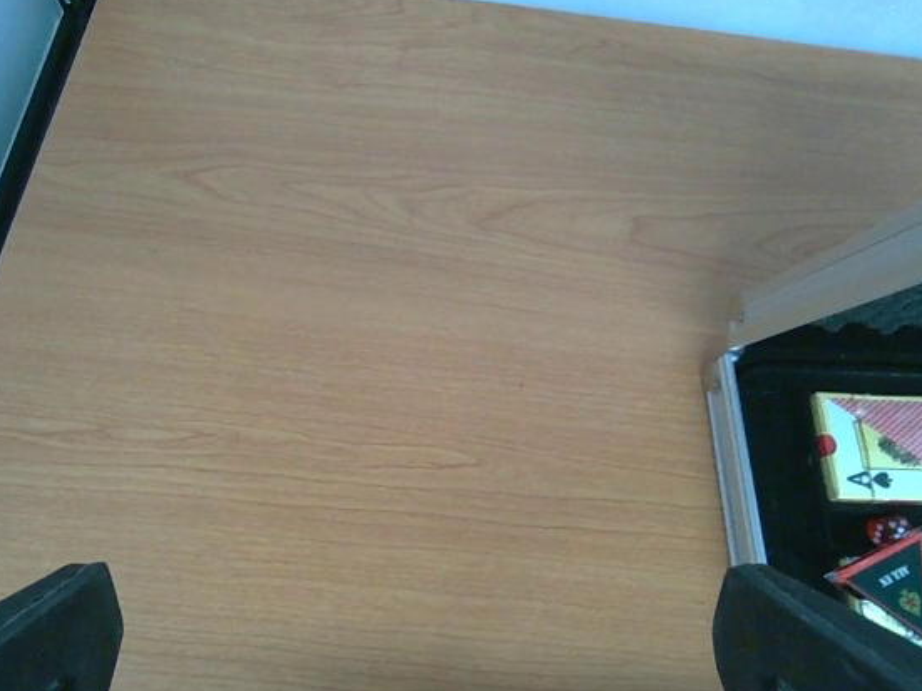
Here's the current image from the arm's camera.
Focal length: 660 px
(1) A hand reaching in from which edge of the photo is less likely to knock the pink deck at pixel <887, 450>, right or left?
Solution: left
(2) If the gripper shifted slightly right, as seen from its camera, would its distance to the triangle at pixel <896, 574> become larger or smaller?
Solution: smaller
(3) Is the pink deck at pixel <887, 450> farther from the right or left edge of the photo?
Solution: left
